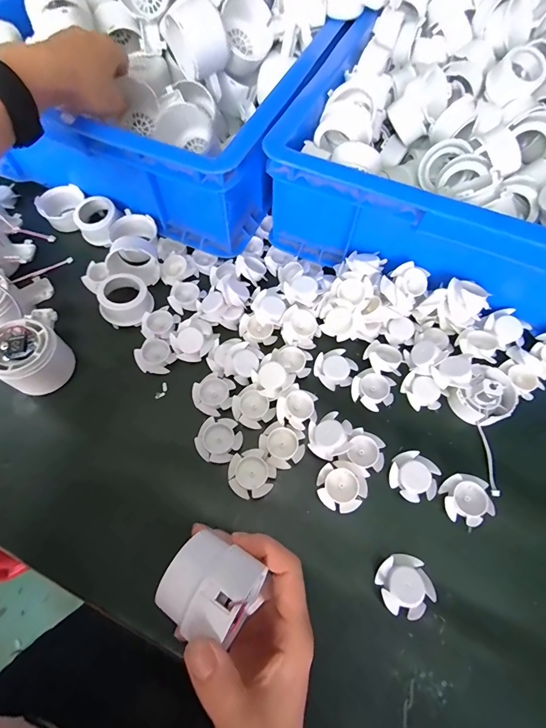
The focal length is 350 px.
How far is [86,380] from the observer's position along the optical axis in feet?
1.119

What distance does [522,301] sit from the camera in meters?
0.347

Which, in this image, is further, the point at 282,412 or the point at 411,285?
the point at 411,285

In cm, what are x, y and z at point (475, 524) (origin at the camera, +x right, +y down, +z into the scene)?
(16.8, 13.3, 28.6)

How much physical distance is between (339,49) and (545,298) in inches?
13.66

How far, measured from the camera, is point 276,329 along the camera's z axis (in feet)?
1.185

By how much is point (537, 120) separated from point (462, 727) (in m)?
0.534

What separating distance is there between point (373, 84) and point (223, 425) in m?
0.396

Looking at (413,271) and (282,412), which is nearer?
(282,412)

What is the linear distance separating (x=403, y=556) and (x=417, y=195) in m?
0.297

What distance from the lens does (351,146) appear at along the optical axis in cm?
32.1

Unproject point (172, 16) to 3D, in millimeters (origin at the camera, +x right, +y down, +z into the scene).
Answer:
(-99, -341, 338)

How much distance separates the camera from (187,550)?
208mm

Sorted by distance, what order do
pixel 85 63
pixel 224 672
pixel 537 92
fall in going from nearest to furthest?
pixel 224 672
pixel 85 63
pixel 537 92

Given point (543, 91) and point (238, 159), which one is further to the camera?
point (543, 91)

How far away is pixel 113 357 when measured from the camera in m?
0.349

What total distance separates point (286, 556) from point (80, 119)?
0.413 metres

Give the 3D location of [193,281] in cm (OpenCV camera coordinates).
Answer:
(-9.0, -9.3, 39.1)

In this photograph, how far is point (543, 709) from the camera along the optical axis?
242 mm

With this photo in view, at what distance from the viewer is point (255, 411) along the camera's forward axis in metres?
0.331

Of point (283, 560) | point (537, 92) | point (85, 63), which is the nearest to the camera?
point (283, 560)

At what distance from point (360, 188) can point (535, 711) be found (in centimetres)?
41.8

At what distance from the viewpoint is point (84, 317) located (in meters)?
0.374
